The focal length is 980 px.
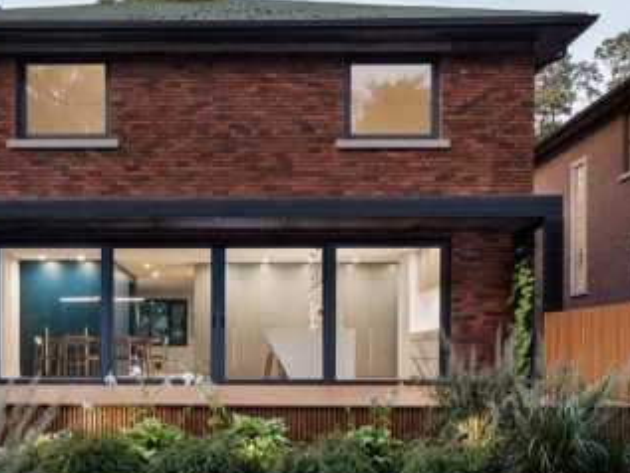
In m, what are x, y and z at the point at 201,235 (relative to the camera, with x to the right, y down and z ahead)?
(-1.52, -0.01, 13.10)

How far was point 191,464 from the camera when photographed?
717 centimetres

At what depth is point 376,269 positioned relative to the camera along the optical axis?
13330 millimetres

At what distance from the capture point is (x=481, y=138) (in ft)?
41.7

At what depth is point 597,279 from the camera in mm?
21136

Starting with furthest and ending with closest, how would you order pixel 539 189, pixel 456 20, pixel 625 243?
pixel 539 189 → pixel 625 243 → pixel 456 20

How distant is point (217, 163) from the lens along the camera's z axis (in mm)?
12504

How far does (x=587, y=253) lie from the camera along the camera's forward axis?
21.9 m

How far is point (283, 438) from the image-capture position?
8215 millimetres

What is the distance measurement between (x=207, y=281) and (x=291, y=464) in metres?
6.08

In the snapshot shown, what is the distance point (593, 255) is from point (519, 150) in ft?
30.7

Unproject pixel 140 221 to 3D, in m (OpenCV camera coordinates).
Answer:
(-2.23, -0.19, 12.37)

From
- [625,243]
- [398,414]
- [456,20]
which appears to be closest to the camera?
[398,414]

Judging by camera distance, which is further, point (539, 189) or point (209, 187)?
point (539, 189)

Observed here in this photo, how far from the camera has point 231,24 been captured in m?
12.1

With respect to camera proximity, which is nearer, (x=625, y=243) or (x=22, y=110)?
(x=22, y=110)

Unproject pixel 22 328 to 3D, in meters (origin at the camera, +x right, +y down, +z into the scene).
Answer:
(-3.94, 1.25, 12.93)

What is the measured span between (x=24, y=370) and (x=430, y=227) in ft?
18.8

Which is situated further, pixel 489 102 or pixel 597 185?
pixel 597 185

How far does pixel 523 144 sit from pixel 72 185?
5.78 metres

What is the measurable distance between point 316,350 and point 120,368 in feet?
8.72

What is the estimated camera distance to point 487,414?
8131 mm

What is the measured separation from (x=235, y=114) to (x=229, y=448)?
238 inches
